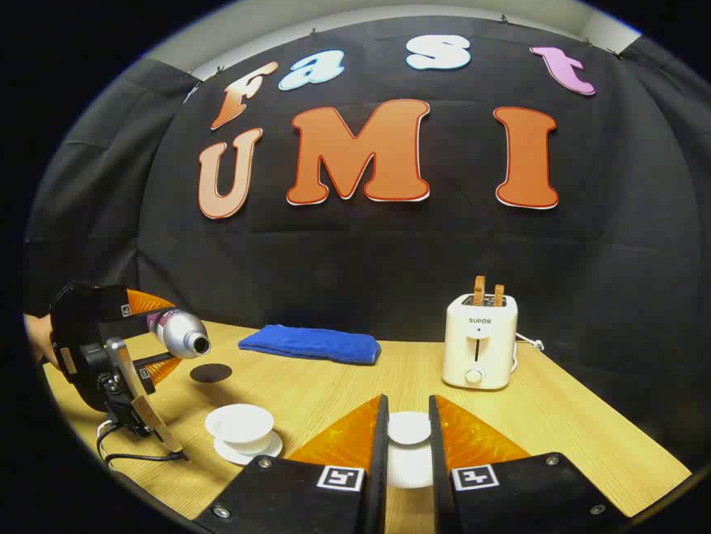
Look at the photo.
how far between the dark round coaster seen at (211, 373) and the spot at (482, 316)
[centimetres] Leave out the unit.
55.7
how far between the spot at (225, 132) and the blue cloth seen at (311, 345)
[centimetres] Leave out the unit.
93.4
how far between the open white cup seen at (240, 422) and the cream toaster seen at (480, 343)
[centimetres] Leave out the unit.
37.4
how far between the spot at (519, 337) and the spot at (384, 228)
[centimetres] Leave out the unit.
48.0
